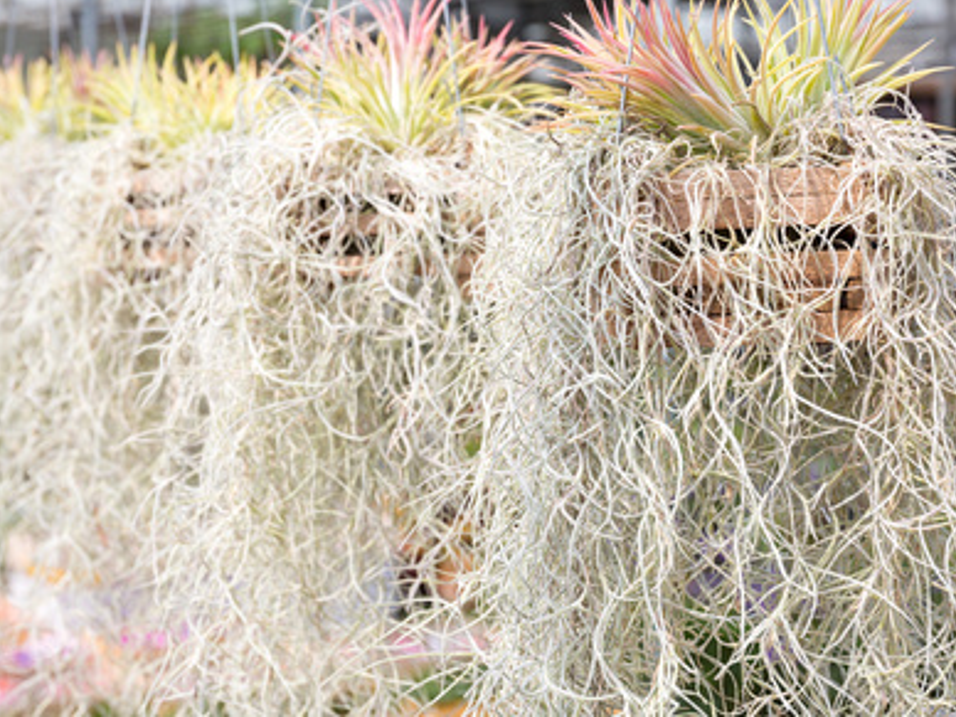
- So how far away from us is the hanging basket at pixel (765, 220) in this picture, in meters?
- 1.361 meters
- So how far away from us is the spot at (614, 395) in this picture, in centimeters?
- 138.0 centimeters
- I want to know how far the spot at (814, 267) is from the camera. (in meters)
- 1.384 meters
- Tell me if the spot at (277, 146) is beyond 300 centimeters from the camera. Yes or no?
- No
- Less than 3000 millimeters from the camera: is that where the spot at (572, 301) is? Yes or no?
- Yes
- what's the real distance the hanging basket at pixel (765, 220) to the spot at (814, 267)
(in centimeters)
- 5.5 centimeters
